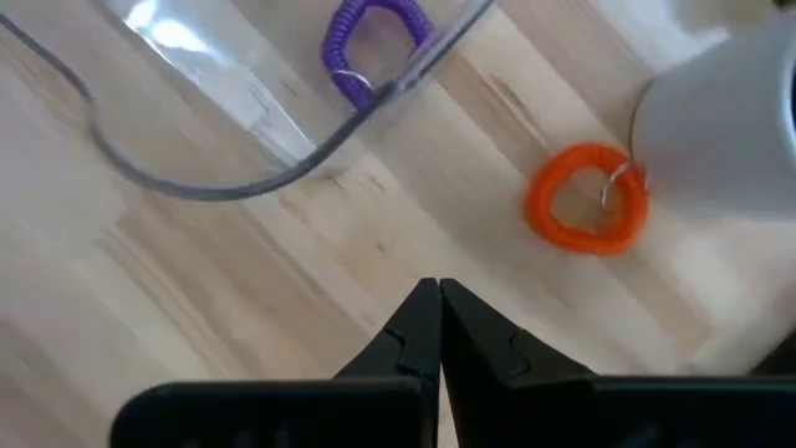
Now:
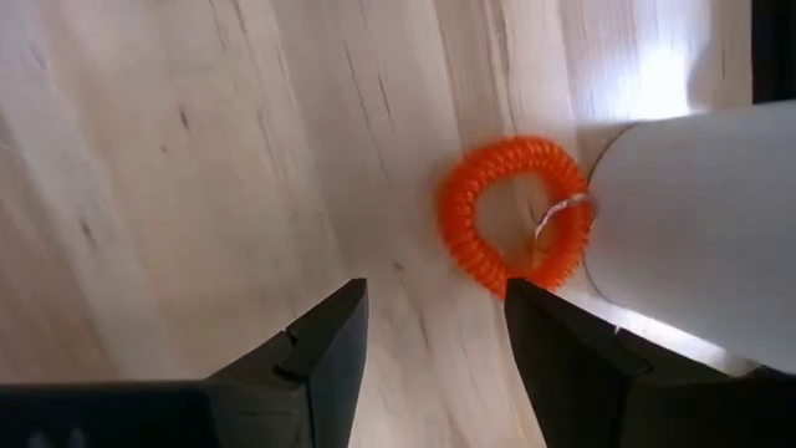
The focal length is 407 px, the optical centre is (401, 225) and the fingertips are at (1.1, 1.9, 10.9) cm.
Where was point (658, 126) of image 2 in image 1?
[672, 74]
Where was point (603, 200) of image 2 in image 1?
[647, 156]
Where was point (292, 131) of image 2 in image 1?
[430, 225]
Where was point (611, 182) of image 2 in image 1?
[645, 141]
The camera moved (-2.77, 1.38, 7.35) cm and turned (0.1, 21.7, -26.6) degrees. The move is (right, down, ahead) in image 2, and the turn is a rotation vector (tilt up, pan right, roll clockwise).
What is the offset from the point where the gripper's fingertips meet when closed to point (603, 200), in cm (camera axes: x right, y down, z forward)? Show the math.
Match in image 1: (647, 156)
Lens distortion: small
Corrected for the turn = (647, 156) rotated by (-0.1, -21.7, 26.6) degrees = (477, 235)
Shift in x = 477 − 603 = -126 px
Pixels from centre = 477 − 401 = 76 px
Depth = (focal length × move right − pixels from centre × move ahead) / shift = (407 × (-2.77) − 76 × 7.35) / (-126) = (-1127.39 − 558.6) / (-126) = -1685.99 / (-126) = 13.4 cm
Right of the camera = (x − centre x) × depth / focal length = (603 − 401) × 13.4 / 407 = 6.7 cm
Down from the camera = (y − centre y) × depth / focal length = (200 − 225) × 13.4 / 407 = -0.8 cm
Offset = (right, down, depth) − fingertips = (6.7, -0.8, 13.4) − (1.1, 1.9, 10.9) = (5.6, -2.7, 2.5) cm
Between the fingers? no
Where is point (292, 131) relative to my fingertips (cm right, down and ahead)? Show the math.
Match in image 1: (430, 225)
Lens distortion: small
Corrected for the turn = (430, 225) rotated by (-0.1, -21.7, 26.6) degrees = (274, 203)
Shift in y = 203 − 131 = 72 px
Pixels from centre = 203 − 225 = -22 px
Depth = (focal length × move down − pixels from centre × move ahead) / shift = (407 × 1.38 − (-22) × 7.35) / 72 = (561.66 − (-161.7)) / 72 = 723.36 / 72 = 10.0 cm
Right of the camera = (x − centre x) × depth / focal length = (292 − 401) × 10.0 / 407 = -2.7 cm
Down from the camera = (y − centre y) × depth / focal length = (131 − 225) × 10.0 / 407 = -2.3 cm
Offset = (right, down, depth) − fingertips = (-2.7, -2.3, 10.0) − (1.1, 1.9, 10.9) = (-3.8, -4.2, -0.9) cm
Between the fingers? no
